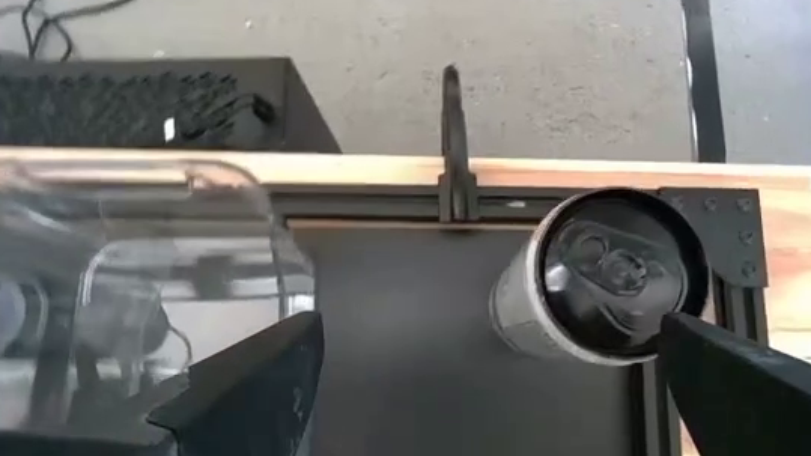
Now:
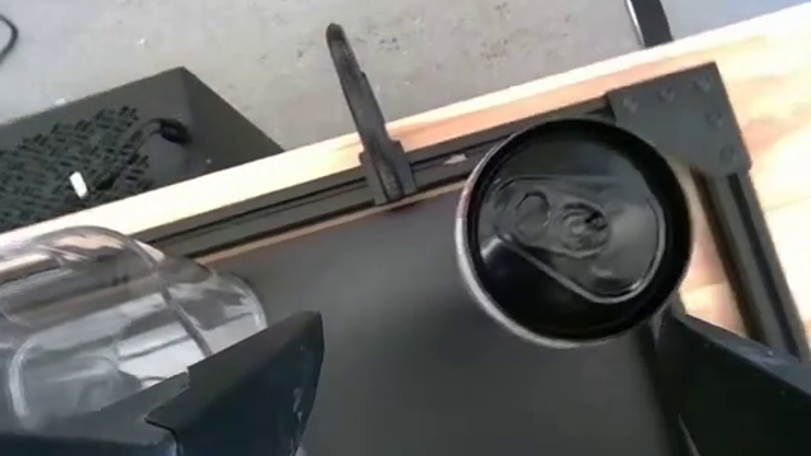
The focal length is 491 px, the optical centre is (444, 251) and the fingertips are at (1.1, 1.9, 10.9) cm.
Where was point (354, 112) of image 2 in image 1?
[448, 140]
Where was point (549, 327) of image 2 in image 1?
[583, 341]
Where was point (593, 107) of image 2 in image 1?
[645, 196]
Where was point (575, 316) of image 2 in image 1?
[603, 336]
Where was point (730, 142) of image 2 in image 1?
[754, 260]
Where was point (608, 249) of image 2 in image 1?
[639, 296]
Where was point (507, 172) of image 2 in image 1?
[580, 216]
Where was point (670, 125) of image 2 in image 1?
[706, 230]
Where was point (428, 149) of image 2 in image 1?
[497, 189]
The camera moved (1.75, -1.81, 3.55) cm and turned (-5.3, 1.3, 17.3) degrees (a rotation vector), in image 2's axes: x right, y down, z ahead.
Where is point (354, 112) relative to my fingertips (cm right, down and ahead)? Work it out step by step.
Same point in image 1: (448, 140)
Lens distortion: small
Without the rotation = (448, 140) rotated by (5.3, -1.3, -17.3) degrees = (396, 97)
Shift in x = 396 - 354 = 42 px
Pixels from centre = 396 - 444 = -48 px
Depth = (focal length * move right - pixels from centre * move ahead) / shift = (491 * 1.75 - (-48) * 3.55) / 42 = (859.25 - (-170.4)) / 42 = 1029.65 / 42 = 24.5 cm
Right of the camera = (x - centre x) * depth / focal length = (354 - 444) * 24.5 / 491 = -4.5 cm
Down from the camera = (y - centre y) * depth / focal length = (112 - 251) * 24.5 / 491 = -6.9 cm
From the fingertips = (right, down, depth) - fingertips = (-4.5, -6.9, 24.5) - (1.1, 1.9, 10.9) = (-5.6, -8.8, 13.6) cm
Between the fingers? no
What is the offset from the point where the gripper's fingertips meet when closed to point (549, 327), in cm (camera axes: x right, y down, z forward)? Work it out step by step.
Same point in image 1: (583, 341)
Lens distortion: small
Without the rotation = (583, 341) rotated by (5.3, -1.3, -17.3) degrees = (583, 252)
Shift in y = 252 - 327 = -75 px
Pixels from centre = 252 - 251 = 1 px
Depth = (focal length * move down - pixels from centre * move ahead) / shift = (491 * (-1.81) - 1 * 3.55) / (-75) = (-888.71 - 3.55) / (-75) = -892.26 / (-75) = 11.9 cm
Right of the camera = (x - centre x) * depth / focal length = (549 - 444) * 11.9 / 491 = 2.5 cm
Down from the camera = (y - centre y) * depth / focal length = (327 - 251) * 11.9 / 491 = 1.8 cm
From the fingertips = (right, down, depth) - fingertips = (2.5, 1.8, 11.9) - (1.1, 1.9, 10.9) = (1.4, -0.1, 1.0) cm
Between the fingers? maybe
